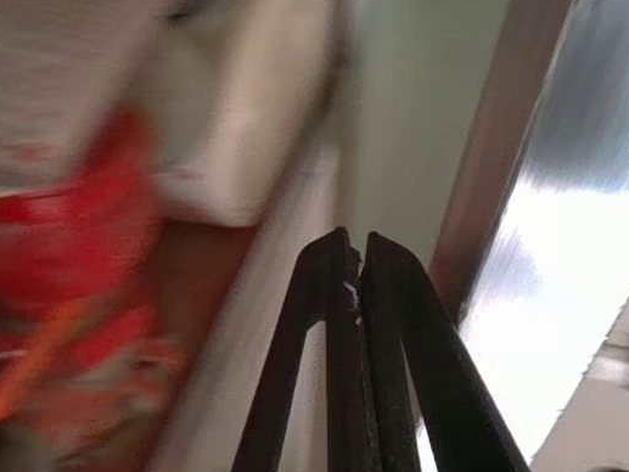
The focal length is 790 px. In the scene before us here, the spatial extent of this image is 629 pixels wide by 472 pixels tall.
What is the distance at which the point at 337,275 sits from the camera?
0.430 feet

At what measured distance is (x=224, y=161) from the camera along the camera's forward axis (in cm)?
51.3

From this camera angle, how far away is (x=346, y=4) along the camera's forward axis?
69.6 centimetres

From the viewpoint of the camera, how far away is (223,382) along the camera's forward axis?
53.5 centimetres

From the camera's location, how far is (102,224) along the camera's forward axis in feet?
1.156

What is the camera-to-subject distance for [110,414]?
0.448m

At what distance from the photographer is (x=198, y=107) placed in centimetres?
47.2

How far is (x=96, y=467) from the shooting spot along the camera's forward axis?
0.448 m

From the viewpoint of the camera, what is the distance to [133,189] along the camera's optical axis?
363mm

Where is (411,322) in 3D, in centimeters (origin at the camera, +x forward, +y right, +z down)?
(11.7, 1.4, 1.3)
